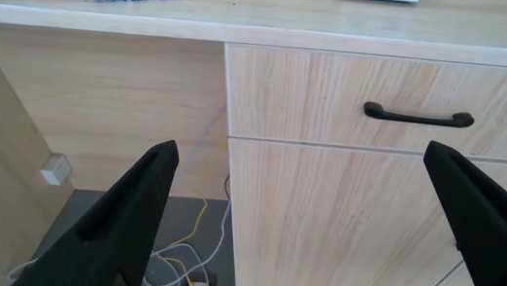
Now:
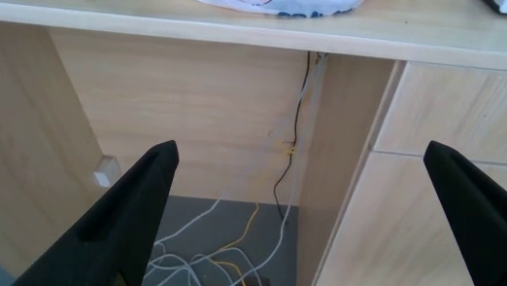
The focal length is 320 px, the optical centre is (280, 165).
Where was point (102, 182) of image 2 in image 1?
[50, 180]
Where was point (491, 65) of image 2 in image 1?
[308, 45]
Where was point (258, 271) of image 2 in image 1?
[205, 266]
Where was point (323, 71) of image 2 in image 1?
hidden
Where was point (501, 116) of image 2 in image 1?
[342, 98]
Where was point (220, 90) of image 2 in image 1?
[156, 86]
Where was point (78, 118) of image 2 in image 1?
[17, 114]
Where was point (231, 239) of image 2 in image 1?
[181, 235]
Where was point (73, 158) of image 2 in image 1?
[12, 154]
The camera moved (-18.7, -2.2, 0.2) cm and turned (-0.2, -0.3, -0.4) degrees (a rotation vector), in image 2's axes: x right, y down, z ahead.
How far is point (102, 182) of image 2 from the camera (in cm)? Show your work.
Match in image 1: (50, 180)
Lens distortion: small
Corrected for the turn = (50, 180) rotated by (0.2, 0.3, 0.4) degrees = (52, 177)
Parallax in x = 52 - 102 = -50 px
Pixels from centre = 52 - 280 = -228 px
Depth = (focal length × move right - pixels from centre × move ahead) / parallax = (320 × (-18.7) - (-228) × 0.2) / (-50) = (-5984 - (-45.6)) / (-50) = -5938.4 / (-50) = 118.8 cm
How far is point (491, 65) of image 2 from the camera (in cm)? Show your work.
Match in image 1: (308, 45)
Lens distortion: small
Corrected for the turn = (308, 45) rotated by (0.2, 0.3, 0.4) degrees = (311, 44)
Parallax in x = 311 - 491 = -180 px
Pixels from centre = 311 - 280 = 31 px
Depth = (focal length × move right - pixels from centre × move ahead) / parallax = (320 × (-18.7) - 31 × 0.2) / (-180) = (-5984 - 6.2) / (-180) = -5990.2 / (-180) = 33.3 cm
